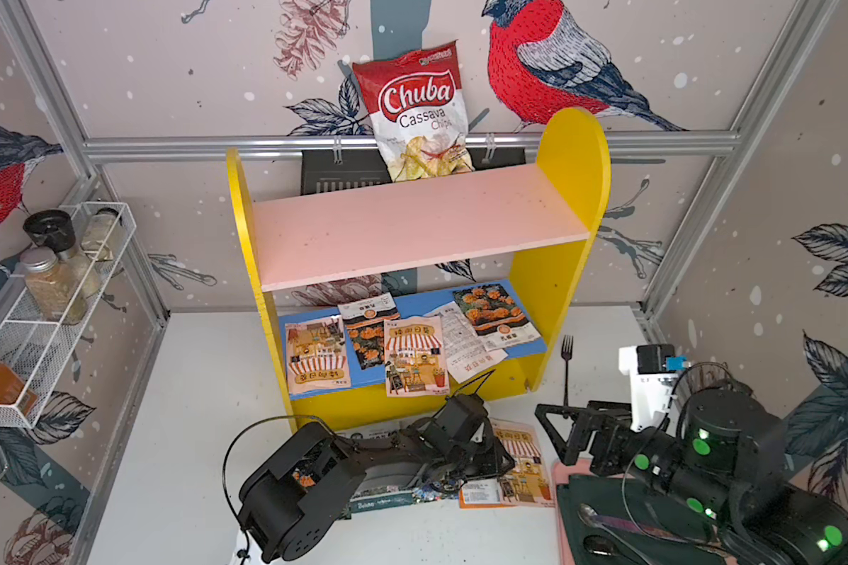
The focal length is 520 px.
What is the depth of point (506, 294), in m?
1.057
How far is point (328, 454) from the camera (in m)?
0.592
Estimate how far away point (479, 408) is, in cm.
80.6
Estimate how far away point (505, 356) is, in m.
0.948
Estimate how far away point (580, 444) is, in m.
0.539
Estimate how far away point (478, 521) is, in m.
0.907
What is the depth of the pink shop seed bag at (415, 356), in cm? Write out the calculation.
Physical size ≈ 11.2 cm
Opposite edges: (385, 360), (445, 353)
Apparent size = √((445 - 385)² + (360 - 353)²) = 60 px
Depth = focal length × physical size / apparent size = 520 × 11.2 / 60 = 97.1 cm
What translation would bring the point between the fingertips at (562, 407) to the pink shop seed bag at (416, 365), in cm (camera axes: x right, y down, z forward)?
-16.0, -4.3, 30.3
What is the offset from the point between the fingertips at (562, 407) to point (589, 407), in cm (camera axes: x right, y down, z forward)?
4.2, 0.2, 2.1
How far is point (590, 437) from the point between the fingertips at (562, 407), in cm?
9.1
